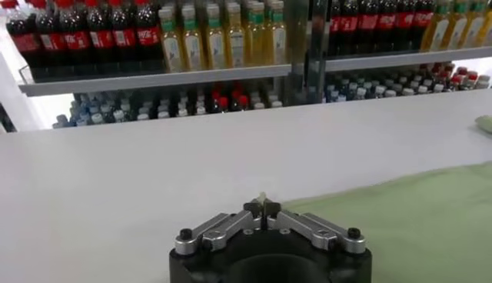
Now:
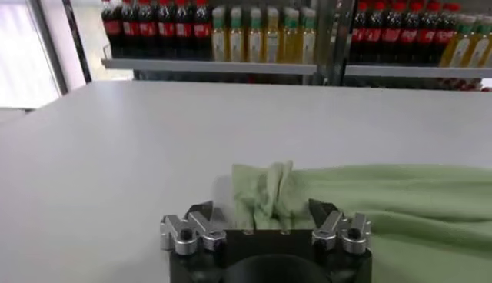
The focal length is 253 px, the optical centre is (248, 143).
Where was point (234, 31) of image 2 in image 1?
[188, 33]
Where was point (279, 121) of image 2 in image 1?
[283, 186]
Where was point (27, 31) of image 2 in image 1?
out of view
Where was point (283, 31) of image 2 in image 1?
[247, 28]
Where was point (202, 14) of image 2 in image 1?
[146, 16]
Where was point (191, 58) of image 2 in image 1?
[140, 71]
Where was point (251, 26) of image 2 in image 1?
[209, 26]
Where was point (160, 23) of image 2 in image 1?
[92, 32]
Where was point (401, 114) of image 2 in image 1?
[447, 139]
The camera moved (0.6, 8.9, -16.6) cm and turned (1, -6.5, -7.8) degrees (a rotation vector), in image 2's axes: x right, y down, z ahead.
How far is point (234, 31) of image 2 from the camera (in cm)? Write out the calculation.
Match in image 1: (188, 33)
Lens distortion: small
Corrected for the turn = (188, 33) rotated by (-1, 6.5, 7.8) degrees = (233, 35)
Parallax in y = 35 − 31 = 4 px, too small to triangulate
Estimated depth ≈ 100.9 cm
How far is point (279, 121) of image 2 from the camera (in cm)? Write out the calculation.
Match in image 1: (283, 186)
Lens distortion: small
Corrected for the turn = (283, 186) rotated by (-1, 6.5, 7.8) degrees = (306, 198)
Parallax in y = 198 − 121 = 77 px
Pixels from centre = 198 − 143 = 55 px
Depth = (focal length × move down − pixels from centre × move ahead) / parallax = (253 × 8.9 − 55 × (-16.6)) / 77 = (2251.7 − (-913)) / 77 = 3164.7 / 77 = 41.1 cm
